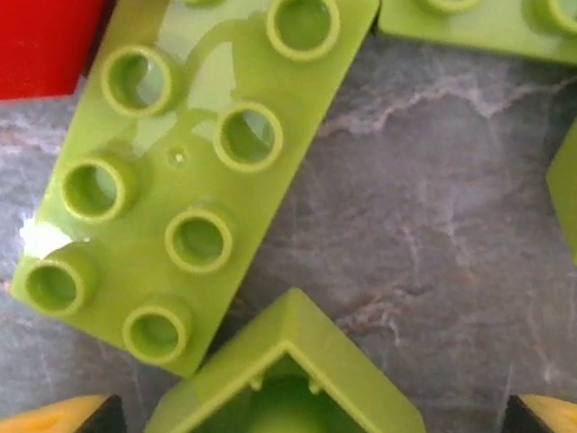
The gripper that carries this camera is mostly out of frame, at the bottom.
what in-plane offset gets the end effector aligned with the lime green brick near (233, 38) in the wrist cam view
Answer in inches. left 0.4 inches, up 2.5 inches
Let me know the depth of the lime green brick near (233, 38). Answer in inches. about 2.8 inches
